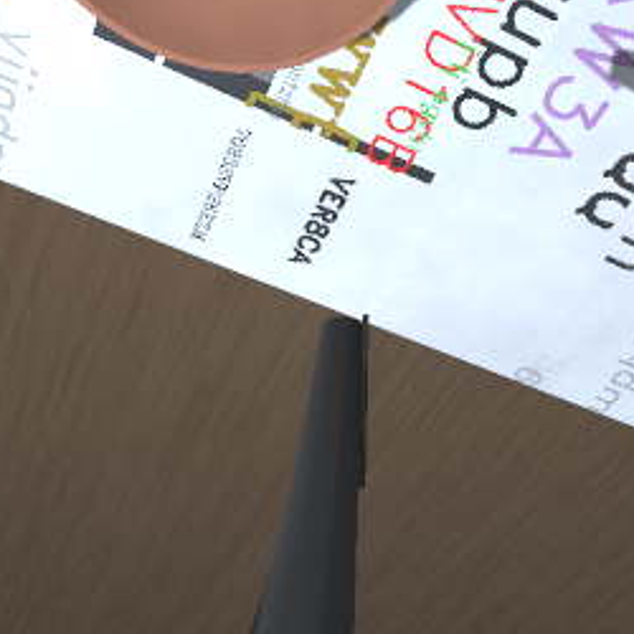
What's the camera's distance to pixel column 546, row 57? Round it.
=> ~0.3 metres
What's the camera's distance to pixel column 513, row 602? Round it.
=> ~2.2 metres
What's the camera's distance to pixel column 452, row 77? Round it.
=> ~0.3 metres
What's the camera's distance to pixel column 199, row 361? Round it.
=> ~1.8 metres
